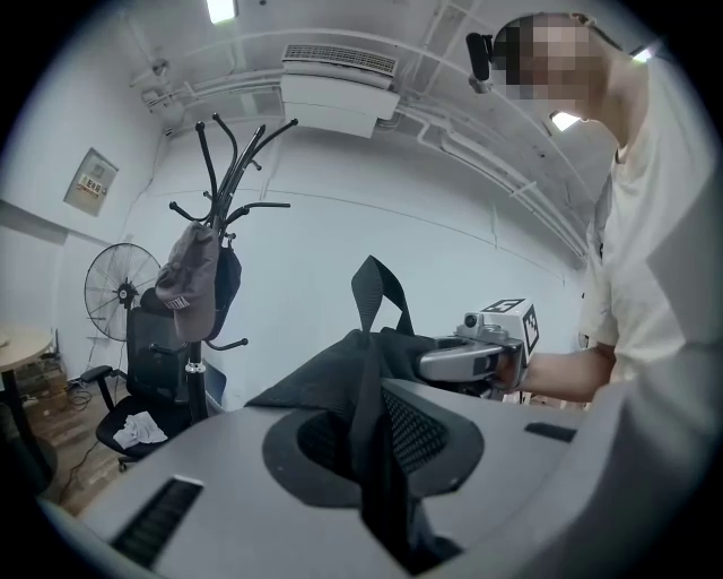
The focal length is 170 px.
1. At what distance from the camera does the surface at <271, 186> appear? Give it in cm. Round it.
About 130 cm
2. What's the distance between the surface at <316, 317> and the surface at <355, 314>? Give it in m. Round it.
About 0.31 m
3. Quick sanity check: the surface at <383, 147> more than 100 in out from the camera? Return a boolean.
False
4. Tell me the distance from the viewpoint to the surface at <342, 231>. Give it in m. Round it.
About 1.41 m
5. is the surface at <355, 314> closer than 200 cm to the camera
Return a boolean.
True
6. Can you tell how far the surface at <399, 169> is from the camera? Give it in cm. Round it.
About 157 cm
